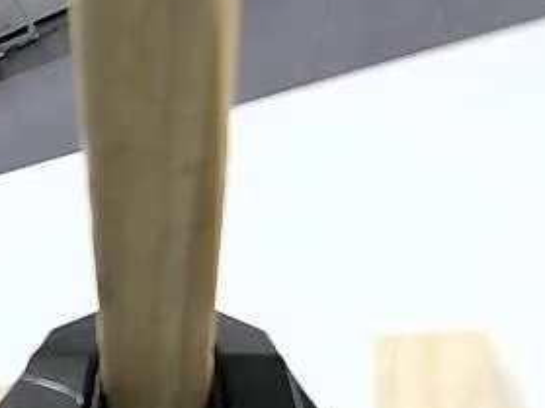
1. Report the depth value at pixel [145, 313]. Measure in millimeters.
62 mm
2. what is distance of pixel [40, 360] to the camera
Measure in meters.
0.070 m
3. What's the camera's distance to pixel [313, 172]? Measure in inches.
13.8 in
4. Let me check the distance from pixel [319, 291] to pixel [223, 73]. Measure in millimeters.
215 mm
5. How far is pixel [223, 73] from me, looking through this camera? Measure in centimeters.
5.4 cm
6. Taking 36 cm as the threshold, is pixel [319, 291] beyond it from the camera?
Nope
